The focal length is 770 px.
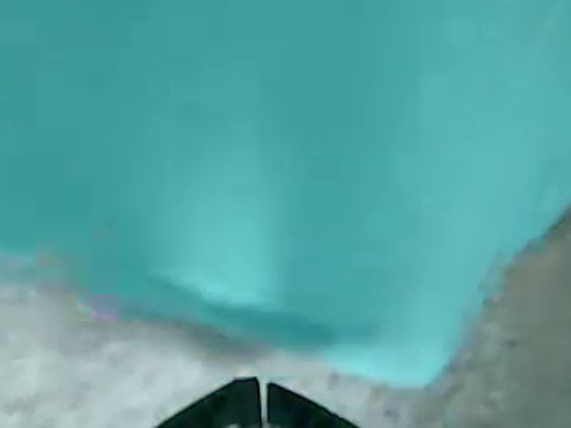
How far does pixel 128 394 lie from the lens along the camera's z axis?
131mm

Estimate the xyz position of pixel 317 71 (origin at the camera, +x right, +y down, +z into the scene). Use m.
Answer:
(0.004, -0.020, 0.109)

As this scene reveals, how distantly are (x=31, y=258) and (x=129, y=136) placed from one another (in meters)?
0.025

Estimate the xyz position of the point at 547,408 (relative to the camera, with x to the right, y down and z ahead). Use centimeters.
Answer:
(5.1, 3.8, 14.7)

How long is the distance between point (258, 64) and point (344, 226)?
0.096 feet

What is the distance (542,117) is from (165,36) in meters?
0.056

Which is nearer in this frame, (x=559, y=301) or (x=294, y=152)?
(x=294, y=152)

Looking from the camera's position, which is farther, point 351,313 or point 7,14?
point 351,313

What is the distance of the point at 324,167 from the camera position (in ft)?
0.381

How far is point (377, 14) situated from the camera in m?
0.106

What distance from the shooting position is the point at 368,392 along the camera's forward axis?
0.139 m

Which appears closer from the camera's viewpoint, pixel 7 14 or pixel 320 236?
pixel 7 14

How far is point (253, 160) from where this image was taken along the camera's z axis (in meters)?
0.114

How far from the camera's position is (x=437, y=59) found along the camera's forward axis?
0.110 metres

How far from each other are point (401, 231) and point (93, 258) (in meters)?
0.048

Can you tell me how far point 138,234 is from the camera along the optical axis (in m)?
0.117

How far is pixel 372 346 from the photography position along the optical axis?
13.4 cm

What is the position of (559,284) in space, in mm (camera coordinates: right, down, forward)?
(48, 12, 133)

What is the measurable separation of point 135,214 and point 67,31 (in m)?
0.027

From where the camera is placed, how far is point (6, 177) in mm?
110

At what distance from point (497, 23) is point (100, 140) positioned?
5.7 cm
